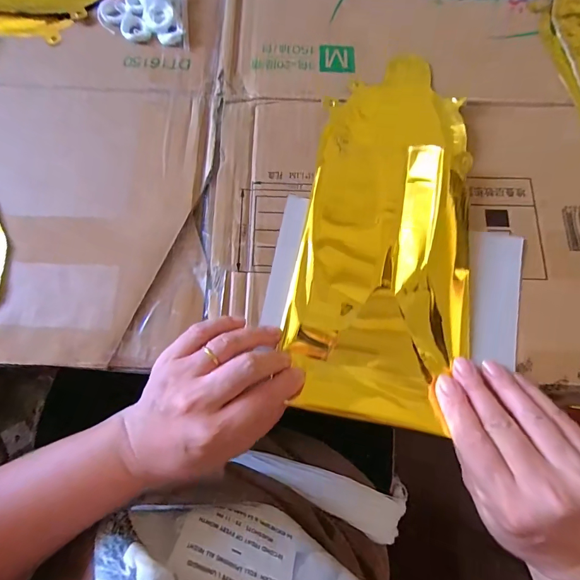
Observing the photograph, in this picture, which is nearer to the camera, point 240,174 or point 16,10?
point 240,174

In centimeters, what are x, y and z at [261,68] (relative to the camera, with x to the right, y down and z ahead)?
(-2.8, -21.3, 35.5)

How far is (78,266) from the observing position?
0.290 m

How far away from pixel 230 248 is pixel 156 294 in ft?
0.224

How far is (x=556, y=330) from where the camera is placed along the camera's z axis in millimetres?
296

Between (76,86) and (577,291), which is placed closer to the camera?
(577,291)

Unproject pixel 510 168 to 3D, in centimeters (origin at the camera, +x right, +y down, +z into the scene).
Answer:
(18.8, -10.4, 32.7)

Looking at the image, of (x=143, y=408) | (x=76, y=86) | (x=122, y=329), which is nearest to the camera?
(x=143, y=408)

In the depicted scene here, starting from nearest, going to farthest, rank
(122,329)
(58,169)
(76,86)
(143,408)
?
1. (143,408)
2. (122,329)
3. (58,169)
4. (76,86)

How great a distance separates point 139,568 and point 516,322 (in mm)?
300

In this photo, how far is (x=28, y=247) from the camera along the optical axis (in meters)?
0.293

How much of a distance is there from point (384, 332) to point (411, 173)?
0.135 m

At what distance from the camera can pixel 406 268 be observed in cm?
29.7

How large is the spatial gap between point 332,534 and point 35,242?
356mm

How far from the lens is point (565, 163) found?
32.7 cm

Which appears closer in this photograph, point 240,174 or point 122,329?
point 122,329

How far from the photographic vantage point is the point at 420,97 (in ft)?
1.112

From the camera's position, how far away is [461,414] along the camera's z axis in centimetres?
25.0

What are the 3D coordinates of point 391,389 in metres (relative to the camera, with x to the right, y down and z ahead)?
(0.076, 0.074, 0.287)

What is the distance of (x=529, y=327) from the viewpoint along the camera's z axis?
0.296m

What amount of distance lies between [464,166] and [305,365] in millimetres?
206

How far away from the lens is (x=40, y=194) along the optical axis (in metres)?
0.303

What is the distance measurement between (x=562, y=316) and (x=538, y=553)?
163 mm
